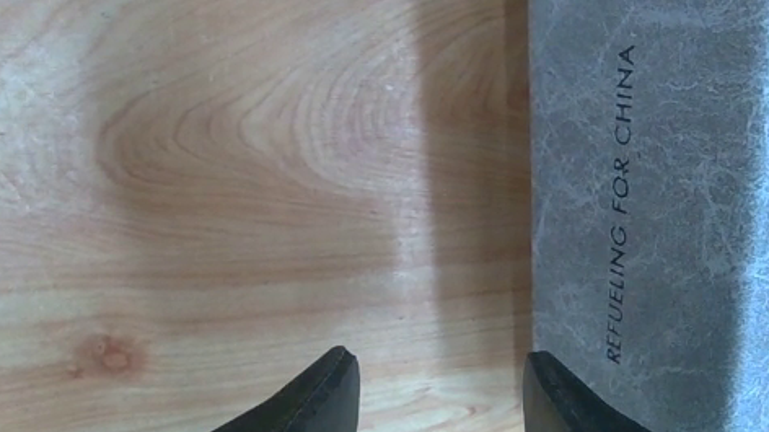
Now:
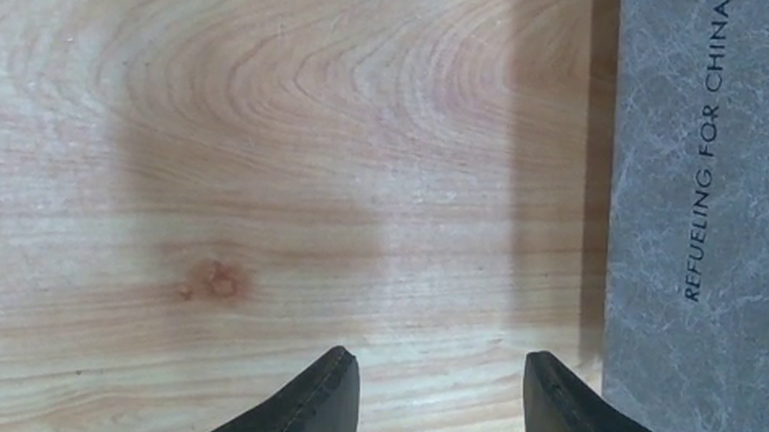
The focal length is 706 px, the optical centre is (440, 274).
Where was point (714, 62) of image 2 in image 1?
[622, 113]
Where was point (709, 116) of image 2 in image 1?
[620, 170]
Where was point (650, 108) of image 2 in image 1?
[563, 154]
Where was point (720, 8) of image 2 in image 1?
[625, 55]
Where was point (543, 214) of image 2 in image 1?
[465, 256]
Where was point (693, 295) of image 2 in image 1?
[614, 357]
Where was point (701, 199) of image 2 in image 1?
[617, 258]
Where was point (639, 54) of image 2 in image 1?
[549, 95]
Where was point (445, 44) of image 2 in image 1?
[342, 87]
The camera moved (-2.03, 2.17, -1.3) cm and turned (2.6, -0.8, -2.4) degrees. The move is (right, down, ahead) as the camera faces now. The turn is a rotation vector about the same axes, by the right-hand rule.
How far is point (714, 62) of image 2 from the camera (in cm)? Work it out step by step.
Match in image 1: (622, 113)
Lens distortion: small
Corrected for the turn = (622, 113) rotated by (-2.6, 0.8, 2.4) degrees = (637, 154)
Shift in y = 154 - 62 = 92 px
Pixels from centre = 154 - 274 = -120 px
Depth = (focal length × move down - pixels from centre × move ahead) / shift = (706 × 2.17 - (-120) × (-1.3)) / 92 = (1532.02 - 156) / 92 = 1376.02 / 92 = 15.0 cm
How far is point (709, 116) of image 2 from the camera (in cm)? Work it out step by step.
Match in image 1: (620, 170)
Lens distortion: small
Corrected for the turn = (620, 170) rotated by (-2.6, 0.8, 2.4) degrees = (633, 210)
Shift in y = 210 - 116 = 94 px
Pixels from centre = 210 - 274 = -64 px
Depth = (focal length × move down - pixels from centre × move ahead) / shift = (706 × 2.17 - (-64) × (-1.3)) / 94 = (1532.02 - 83.2) / 94 = 1448.82 / 94 = 15.4 cm
